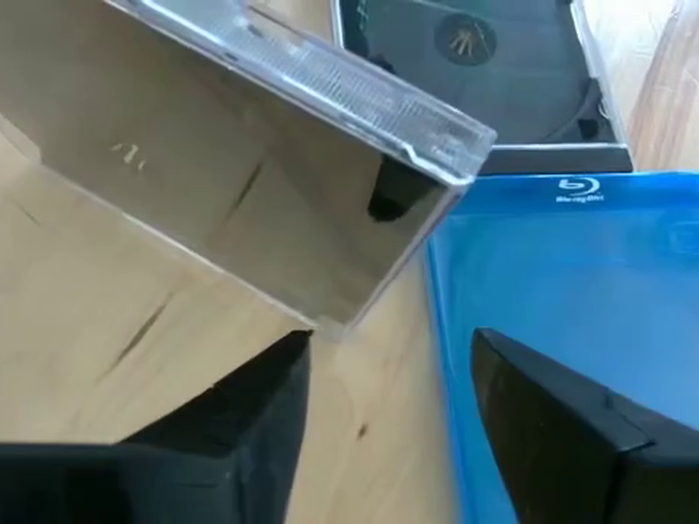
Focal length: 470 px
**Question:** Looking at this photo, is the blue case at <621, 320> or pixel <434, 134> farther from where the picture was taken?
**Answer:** Probably the blue case at <621, 320>.

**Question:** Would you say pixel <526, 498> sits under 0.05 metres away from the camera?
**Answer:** No

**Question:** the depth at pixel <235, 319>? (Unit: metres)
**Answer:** Somewhere near 0.177 metres.

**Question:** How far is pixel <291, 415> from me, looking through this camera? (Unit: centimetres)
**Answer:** 8.4 centimetres, roughly.

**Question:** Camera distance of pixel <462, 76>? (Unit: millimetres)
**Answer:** It's roughly 218 millimetres from the lens.

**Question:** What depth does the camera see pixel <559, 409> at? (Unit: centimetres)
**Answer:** Looks like 6.9 centimetres.

